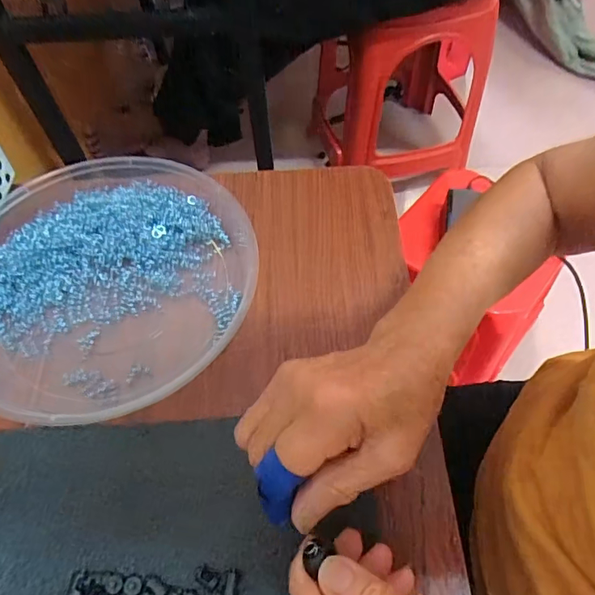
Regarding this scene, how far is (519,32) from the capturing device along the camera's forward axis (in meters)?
1.446

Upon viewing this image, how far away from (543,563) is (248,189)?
0.361 metres

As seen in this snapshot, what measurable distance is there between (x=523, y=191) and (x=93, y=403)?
0.333 metres

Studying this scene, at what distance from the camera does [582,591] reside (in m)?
0.248

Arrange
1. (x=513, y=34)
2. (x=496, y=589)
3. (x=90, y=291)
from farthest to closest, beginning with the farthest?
(x=513, y=34) → (x=90, y=291) → (x=496, y=589)

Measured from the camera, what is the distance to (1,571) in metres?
0.261

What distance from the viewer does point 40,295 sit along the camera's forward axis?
363mm

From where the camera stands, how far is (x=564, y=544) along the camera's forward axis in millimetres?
263

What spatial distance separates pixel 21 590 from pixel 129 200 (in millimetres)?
289

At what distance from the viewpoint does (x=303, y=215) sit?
0.411 m

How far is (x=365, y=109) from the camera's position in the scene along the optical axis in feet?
3.297

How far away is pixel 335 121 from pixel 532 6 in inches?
29.37

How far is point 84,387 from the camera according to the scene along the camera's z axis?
32.9 centimetres

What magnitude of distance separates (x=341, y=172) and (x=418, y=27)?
535mm

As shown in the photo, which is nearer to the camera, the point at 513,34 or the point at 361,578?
the point at 361,578

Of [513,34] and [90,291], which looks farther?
[513,34]

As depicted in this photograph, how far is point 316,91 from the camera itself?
132.3cm

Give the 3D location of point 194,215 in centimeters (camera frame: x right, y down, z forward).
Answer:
(-8.7, -6.8, 39.4)

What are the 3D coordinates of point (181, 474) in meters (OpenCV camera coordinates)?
(-0.074, 0.114, 0.287)

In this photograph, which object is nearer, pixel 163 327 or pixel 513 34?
pixel 163 327

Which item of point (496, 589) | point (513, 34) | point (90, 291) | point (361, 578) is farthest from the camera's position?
point (513, 34)

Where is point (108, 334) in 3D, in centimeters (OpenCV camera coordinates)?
(-14.4, 2.9, 35.1)

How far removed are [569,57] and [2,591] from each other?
1.731 meters
